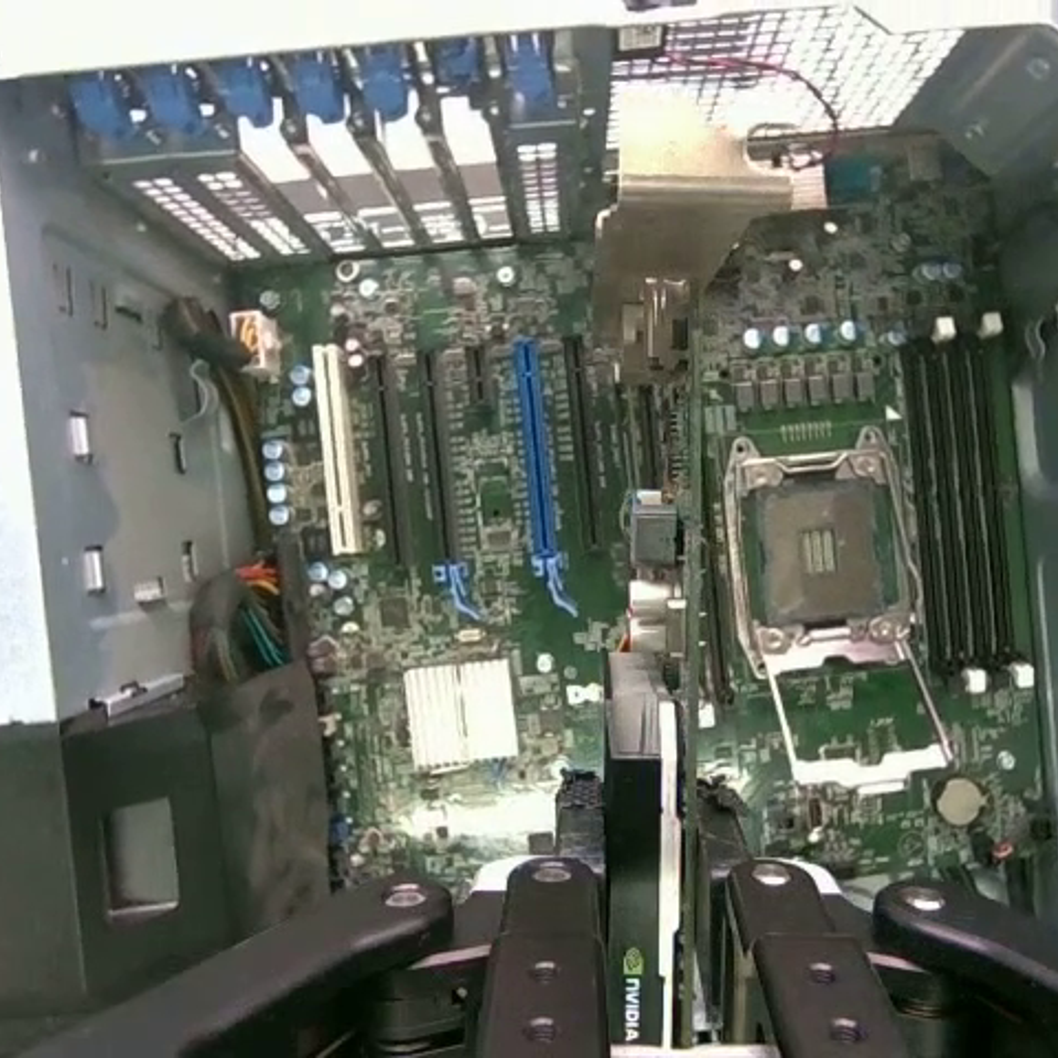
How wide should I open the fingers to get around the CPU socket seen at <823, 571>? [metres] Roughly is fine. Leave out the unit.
0.08
